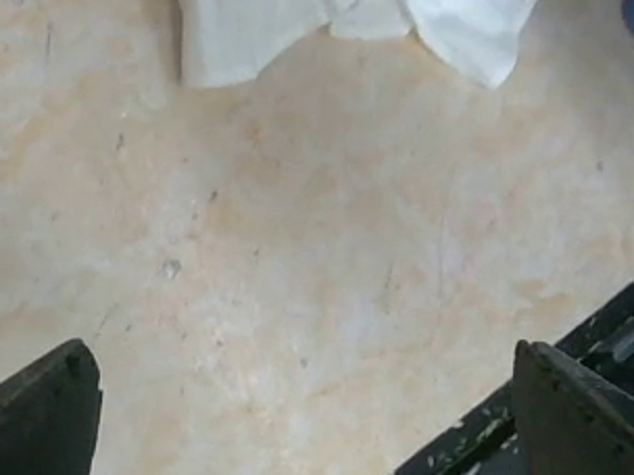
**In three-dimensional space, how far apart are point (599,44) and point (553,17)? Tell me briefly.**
About 4.6 cm, straight-line.

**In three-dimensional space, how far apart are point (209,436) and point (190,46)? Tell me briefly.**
About 19.4 cm, straight-line.

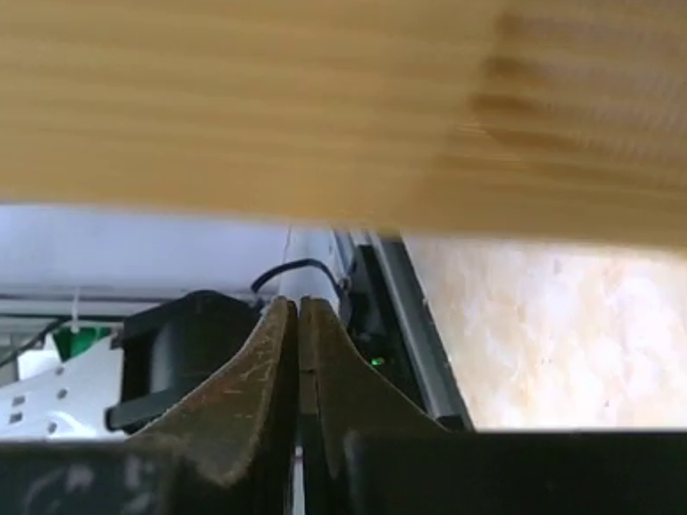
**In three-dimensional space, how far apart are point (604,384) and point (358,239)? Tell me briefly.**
About 27.4 cm, straight-line.

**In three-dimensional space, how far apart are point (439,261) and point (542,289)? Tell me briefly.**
About 10.2 cm, straight-line.

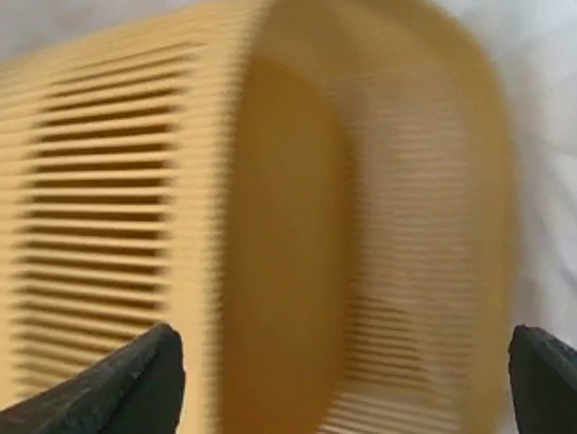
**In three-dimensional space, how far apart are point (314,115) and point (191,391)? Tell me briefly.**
About 24.9 cm, straight-line.

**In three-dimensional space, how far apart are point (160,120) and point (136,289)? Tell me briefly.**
About 5.4 cm, straight-line.

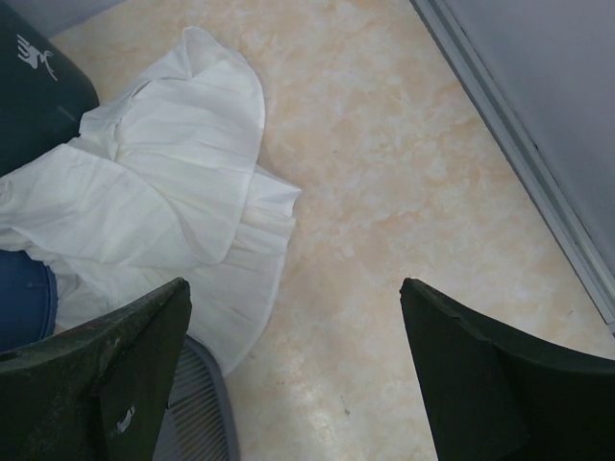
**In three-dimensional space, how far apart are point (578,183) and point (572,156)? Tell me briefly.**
About 3.1 cm, straight-line.

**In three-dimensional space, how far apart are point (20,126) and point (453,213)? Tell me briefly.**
About 47.9 cm, straight-line.

